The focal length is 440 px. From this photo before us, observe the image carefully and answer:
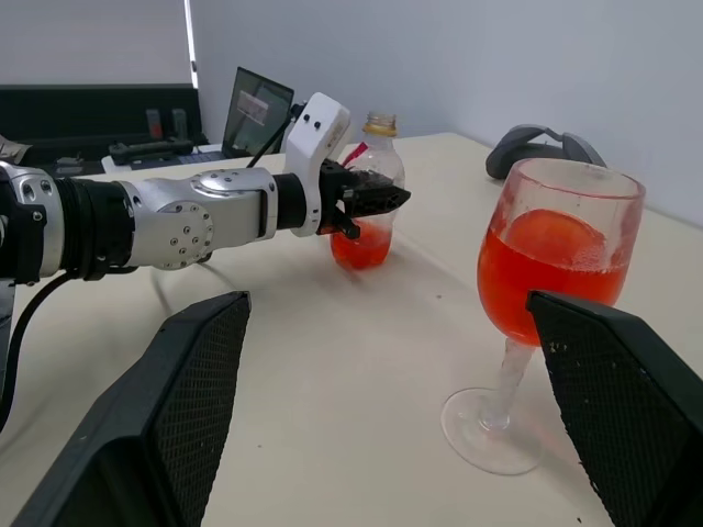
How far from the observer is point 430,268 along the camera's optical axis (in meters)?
0.45

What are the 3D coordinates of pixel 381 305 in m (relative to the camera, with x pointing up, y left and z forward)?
(-0.036, -0.030, 0.381)

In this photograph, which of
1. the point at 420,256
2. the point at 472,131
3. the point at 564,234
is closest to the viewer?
the point at 564,234

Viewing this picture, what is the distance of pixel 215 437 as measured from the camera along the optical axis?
7.9 cm

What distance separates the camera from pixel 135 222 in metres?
0.28

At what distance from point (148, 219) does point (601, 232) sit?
0.26 metres

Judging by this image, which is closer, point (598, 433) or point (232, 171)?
point (598, 433)

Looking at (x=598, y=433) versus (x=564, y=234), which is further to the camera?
(x=564, y=234)

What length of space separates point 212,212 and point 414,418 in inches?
7.91

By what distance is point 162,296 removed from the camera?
364mm

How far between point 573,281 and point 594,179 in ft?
0.17

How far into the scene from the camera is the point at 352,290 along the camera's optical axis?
1.305 ft

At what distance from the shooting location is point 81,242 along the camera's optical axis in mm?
261

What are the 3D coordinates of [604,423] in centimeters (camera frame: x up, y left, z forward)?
(-2.7, -4.4, 7.4)

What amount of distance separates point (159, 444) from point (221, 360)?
0.03m

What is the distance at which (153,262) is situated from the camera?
30.4cm

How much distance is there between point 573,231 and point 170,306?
0.30 meters

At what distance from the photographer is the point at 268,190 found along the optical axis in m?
0.34

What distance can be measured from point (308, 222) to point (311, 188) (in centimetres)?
3.1

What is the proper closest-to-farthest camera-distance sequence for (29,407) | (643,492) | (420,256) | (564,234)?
(643,492) → (564,234) → (29,407) → (420,256)

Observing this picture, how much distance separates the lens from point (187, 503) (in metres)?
0.07

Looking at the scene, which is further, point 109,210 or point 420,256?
point 420,256

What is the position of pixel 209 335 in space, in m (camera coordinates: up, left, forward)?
(-0.012, 0.024, 0.075)
